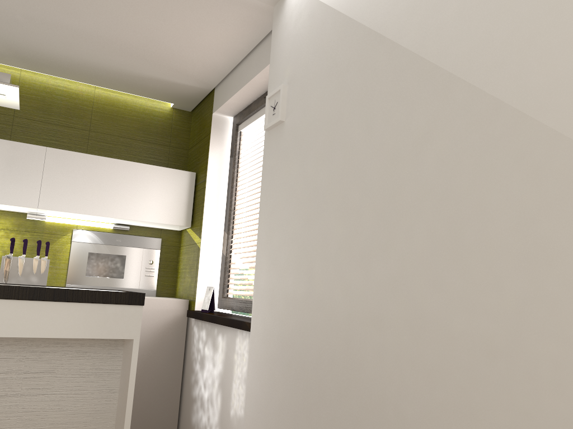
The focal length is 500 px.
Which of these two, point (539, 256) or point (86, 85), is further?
point (86, 85)

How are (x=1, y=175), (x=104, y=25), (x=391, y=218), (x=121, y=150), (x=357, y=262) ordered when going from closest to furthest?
(x=391, y=218) → (x=357, y=262) → (x=104, y=25) → (x=1, y=175) → (x=121, y=150)

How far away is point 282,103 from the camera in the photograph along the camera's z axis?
2.33 metres

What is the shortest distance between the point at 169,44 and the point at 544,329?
2760mm

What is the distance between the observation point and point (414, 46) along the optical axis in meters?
1.55

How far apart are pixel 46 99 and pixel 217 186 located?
146 cm

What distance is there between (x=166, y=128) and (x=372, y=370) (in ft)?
10.3

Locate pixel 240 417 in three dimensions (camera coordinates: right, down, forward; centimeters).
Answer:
(-24, 106, 260)

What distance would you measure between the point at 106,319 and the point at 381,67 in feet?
4.83

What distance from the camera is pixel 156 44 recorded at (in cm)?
312

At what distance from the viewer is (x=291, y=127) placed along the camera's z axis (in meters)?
2.25

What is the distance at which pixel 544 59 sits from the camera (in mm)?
1128

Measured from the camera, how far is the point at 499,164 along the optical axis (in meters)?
1.20

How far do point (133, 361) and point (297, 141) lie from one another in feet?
3.85

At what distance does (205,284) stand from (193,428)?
0.95 m

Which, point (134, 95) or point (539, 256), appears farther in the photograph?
point (134, 95)

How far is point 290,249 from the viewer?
211 centimetres

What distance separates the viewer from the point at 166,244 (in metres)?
4.03

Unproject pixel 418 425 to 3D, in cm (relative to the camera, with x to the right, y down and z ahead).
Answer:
(35, 57, 133)

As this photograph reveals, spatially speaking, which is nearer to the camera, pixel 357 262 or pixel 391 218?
pixel 391 218

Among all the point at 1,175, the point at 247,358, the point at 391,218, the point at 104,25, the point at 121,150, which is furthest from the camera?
the point at 121,150

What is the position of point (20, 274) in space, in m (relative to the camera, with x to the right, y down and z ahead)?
(-1.82, 0.41, 3.39)

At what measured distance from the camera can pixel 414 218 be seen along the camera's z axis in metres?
1.45
